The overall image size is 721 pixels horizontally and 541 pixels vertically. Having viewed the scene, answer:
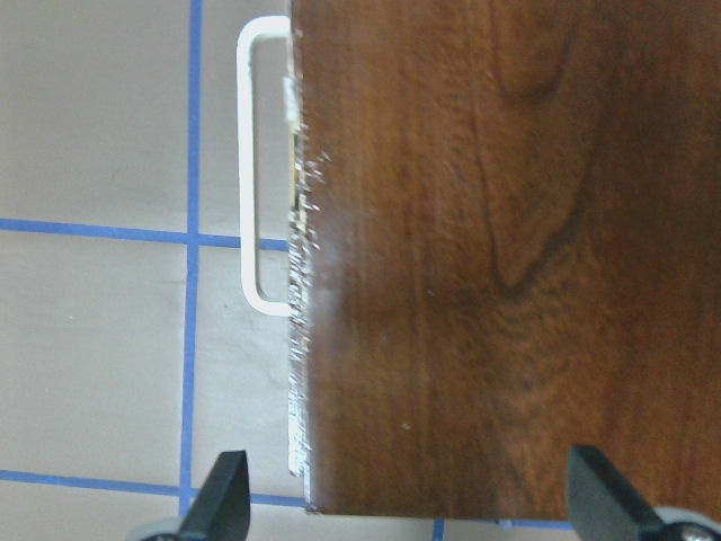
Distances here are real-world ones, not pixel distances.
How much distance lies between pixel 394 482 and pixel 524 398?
0.254 ft

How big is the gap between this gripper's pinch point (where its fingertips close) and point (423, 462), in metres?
0.110

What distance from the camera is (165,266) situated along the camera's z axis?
1.540 feet

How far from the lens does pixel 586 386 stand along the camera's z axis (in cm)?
25.7

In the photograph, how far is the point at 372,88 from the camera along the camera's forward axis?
0.782ft

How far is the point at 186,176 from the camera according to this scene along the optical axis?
0.460 metres

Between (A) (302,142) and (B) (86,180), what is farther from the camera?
(B) (86,180)

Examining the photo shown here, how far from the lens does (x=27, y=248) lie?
470 mm

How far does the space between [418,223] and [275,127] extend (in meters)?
0.252

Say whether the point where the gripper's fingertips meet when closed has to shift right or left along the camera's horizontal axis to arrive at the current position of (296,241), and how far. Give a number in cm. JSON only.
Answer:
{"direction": "left", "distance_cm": 4.5}

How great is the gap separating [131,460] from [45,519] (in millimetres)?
106

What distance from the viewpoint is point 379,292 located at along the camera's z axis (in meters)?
0.251

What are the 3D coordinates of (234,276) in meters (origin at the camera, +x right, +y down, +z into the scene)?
(-0.116, 0.004, 0.470)

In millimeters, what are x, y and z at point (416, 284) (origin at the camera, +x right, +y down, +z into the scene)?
(25, 6, 250)

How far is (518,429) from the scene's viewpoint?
0.260 meters

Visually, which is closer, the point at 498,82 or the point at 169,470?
the point at 498,82

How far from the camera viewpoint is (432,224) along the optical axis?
0.247m

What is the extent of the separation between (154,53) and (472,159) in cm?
33.7

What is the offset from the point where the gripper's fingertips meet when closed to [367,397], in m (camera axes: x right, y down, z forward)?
(-0.010, 0.004, 0.098)

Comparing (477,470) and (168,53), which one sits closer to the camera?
(477,470)

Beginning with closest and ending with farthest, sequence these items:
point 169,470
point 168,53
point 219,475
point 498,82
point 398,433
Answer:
point 219,475, point 498,82, point 398,433, point 168,53, point 169,470

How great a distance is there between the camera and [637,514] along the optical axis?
0.110 meters

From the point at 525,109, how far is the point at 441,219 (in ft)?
0.205

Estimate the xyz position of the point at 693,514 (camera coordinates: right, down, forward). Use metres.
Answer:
(0.170, 0.125, 0.268)

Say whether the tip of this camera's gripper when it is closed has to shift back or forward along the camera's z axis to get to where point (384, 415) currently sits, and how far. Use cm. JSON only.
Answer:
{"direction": "forward", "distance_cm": 9.9}

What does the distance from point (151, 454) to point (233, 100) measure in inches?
13.15

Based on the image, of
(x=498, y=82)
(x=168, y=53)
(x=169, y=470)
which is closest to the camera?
(x=498, y=82)
